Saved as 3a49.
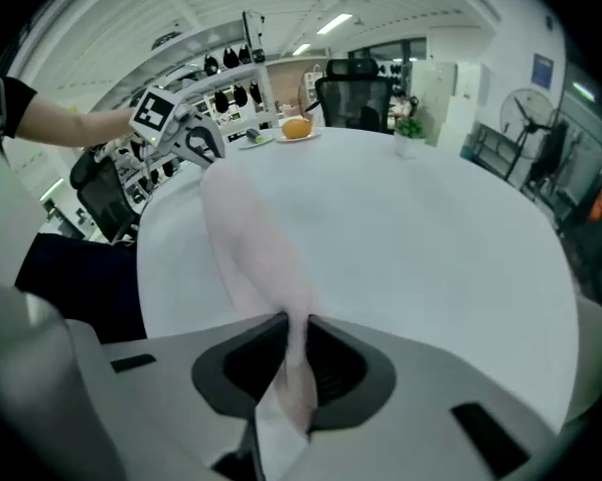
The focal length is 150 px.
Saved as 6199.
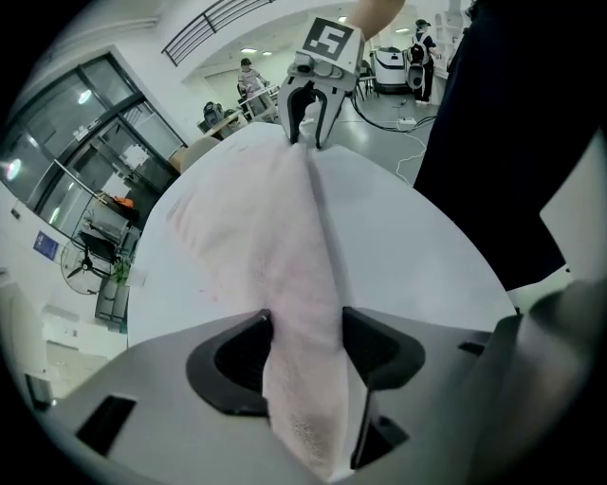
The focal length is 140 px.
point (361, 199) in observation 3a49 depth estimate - 202 millimeters
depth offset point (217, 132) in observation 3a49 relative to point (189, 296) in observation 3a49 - 96 millimeters
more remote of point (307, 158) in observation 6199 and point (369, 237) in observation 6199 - Point (307, 158) in observation 6199
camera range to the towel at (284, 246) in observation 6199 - 121 millimeters
